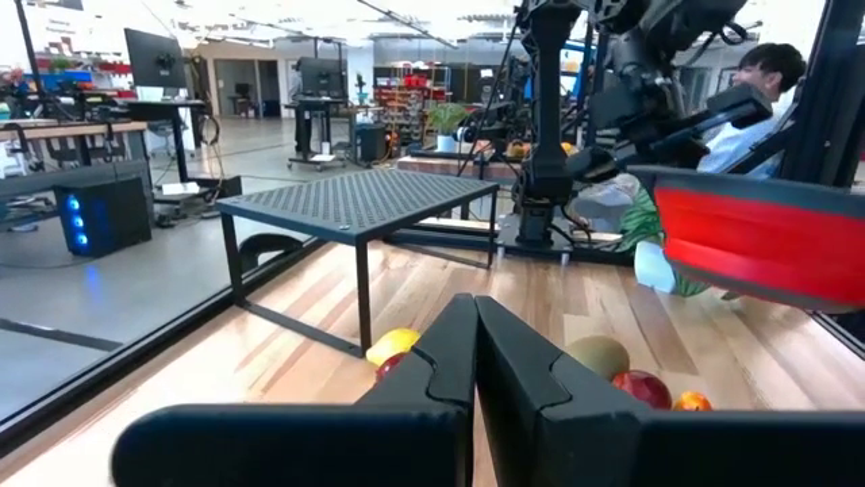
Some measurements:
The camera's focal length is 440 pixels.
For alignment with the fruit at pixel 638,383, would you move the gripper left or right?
right
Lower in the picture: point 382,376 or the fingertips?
point 382,376
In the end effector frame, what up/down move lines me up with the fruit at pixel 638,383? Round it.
down by 18 cm
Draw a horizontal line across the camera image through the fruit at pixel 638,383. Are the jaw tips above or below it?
above
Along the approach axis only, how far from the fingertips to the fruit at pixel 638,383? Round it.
21 cm
